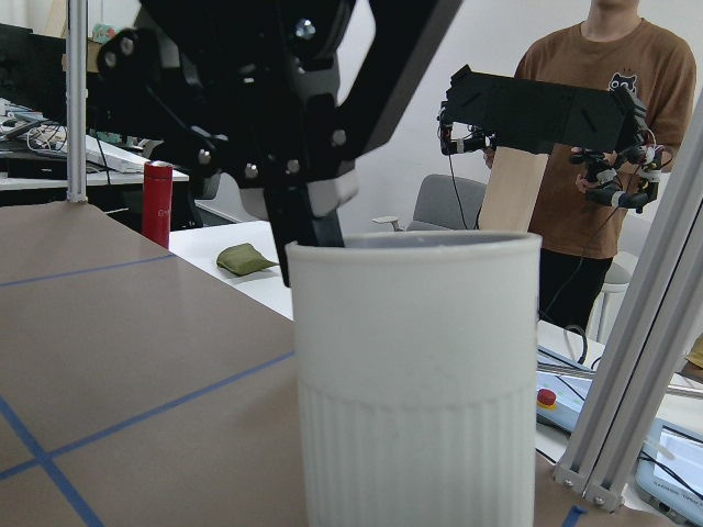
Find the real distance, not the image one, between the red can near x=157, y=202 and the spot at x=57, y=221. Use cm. roughly 21.6 cm
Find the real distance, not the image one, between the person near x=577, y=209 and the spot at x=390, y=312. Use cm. roughly 151.1 cm
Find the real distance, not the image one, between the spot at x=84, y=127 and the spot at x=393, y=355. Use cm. roughly 122.4 cm
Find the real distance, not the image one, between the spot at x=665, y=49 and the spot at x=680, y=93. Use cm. roughly 13.0 cm
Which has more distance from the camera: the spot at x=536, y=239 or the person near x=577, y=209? The person near x=577, y=209, by depth.
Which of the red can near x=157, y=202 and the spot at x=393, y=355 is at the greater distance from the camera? That's the red can near x=157, y=202.
